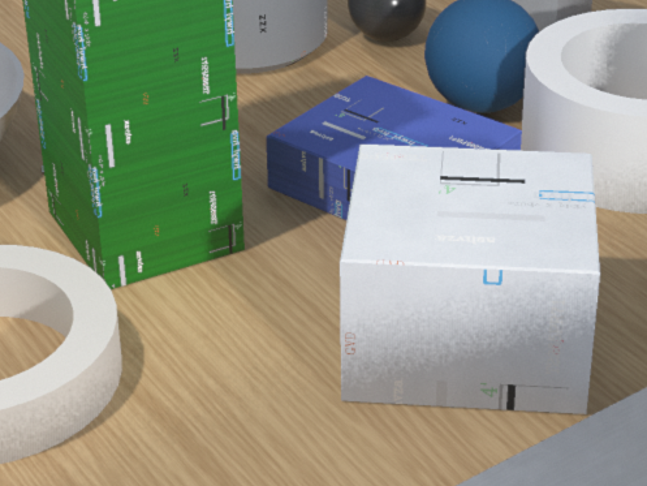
distance from camera to the ball at (387, 1)	0.82 meters
point-to-point distance the ball at (387, 1)–point (318, 284)	0.21 meters
sensor-to-box at (469, 279) distance	0.56 meters
lens-to-point (324, 263) distance	0.68 meters
point (464, 0) depth from viewpoint	0.76 meters
